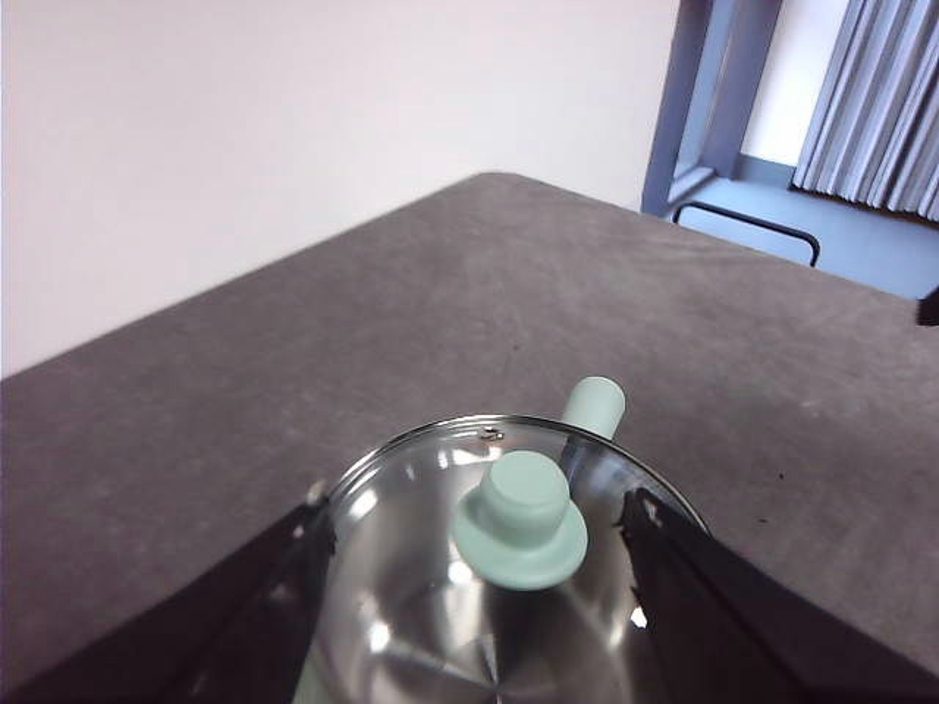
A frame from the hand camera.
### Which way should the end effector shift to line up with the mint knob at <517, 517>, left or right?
Right.

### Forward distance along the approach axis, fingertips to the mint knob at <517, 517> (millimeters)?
76 mm.

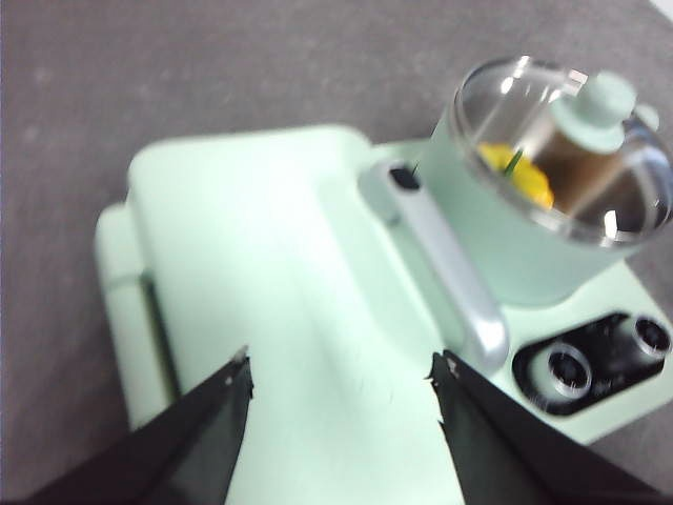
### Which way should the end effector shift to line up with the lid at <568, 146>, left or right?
Right.

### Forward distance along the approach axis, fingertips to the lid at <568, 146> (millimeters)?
190 mm.

